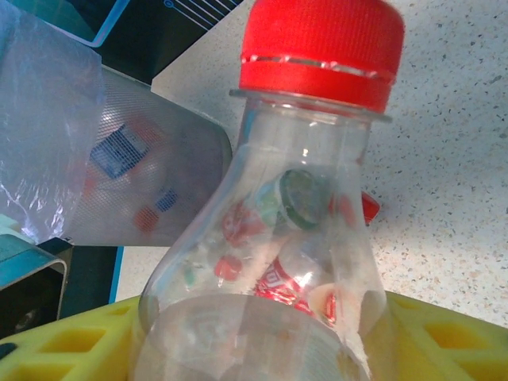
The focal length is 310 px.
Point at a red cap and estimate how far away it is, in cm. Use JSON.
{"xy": [321, 48], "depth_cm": 5.8}
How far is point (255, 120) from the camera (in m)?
0.070
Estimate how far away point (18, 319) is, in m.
0.100
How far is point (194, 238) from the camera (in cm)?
7.1
